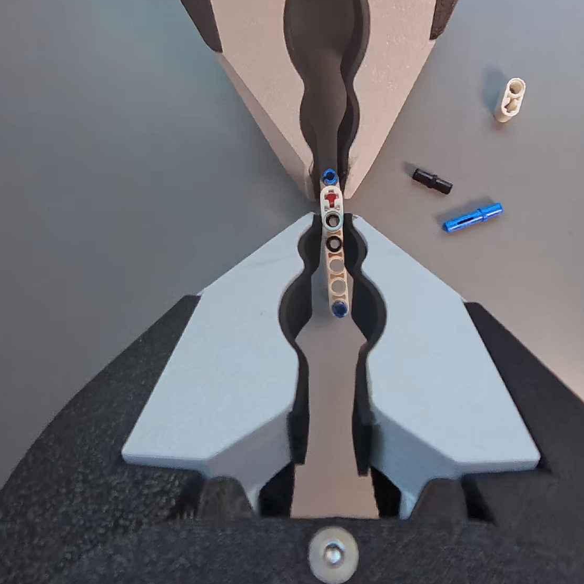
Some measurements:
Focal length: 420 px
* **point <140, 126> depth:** 18 centimetres
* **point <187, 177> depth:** 18 centimetres
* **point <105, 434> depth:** 7 centimetres
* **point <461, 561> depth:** 5 centimetres
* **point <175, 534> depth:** 6 centimetres
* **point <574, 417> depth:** 7 centimetres
